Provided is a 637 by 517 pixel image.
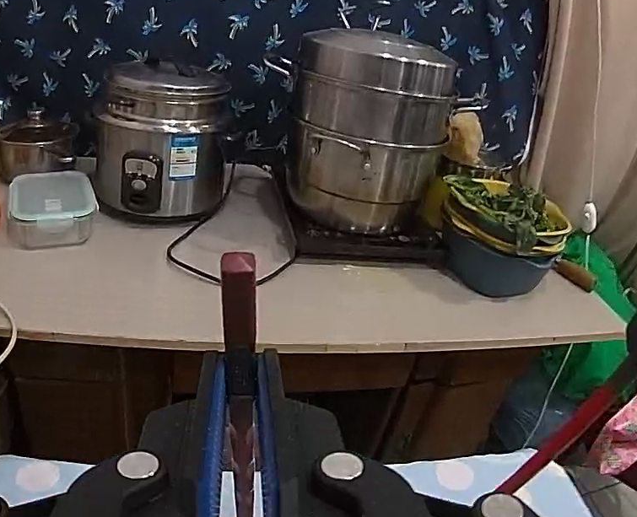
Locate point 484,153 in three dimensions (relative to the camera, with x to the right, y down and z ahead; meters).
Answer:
(0.390, -0.235, 1.144)

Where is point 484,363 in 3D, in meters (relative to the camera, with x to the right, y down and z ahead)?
(0.326, 0.204, 0.959)

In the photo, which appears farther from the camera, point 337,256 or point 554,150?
point 554,150

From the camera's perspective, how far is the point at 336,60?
767 millimetres

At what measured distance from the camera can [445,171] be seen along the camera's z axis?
959 millimetres

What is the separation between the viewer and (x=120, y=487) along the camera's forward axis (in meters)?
0.070

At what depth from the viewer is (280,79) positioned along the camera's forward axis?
3.619 feet

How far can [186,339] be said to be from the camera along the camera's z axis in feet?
2.102

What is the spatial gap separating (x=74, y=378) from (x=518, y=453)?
2.250 feet

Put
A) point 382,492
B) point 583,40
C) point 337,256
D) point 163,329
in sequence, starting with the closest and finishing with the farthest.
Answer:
point 382,492
point 163,329
point 337,256
point 583,40

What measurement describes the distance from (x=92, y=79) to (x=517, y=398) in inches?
47.58

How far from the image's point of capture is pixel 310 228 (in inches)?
35.04

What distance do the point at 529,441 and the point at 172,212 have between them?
94.2 centimetres

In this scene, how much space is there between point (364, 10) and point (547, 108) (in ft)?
1.577

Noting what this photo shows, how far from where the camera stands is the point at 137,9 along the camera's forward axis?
0.940m

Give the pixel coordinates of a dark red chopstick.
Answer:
(240,324)

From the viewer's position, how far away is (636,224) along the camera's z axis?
1274 mm

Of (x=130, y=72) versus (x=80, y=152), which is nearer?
(x=130, y=72)
